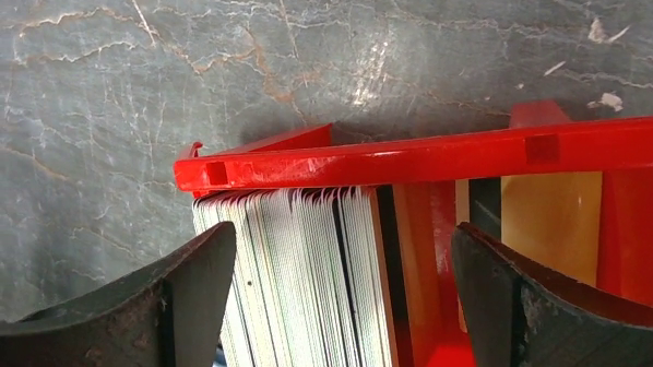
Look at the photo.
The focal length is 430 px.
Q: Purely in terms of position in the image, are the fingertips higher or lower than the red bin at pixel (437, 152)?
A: Lower
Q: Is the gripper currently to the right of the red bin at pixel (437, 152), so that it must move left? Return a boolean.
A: False
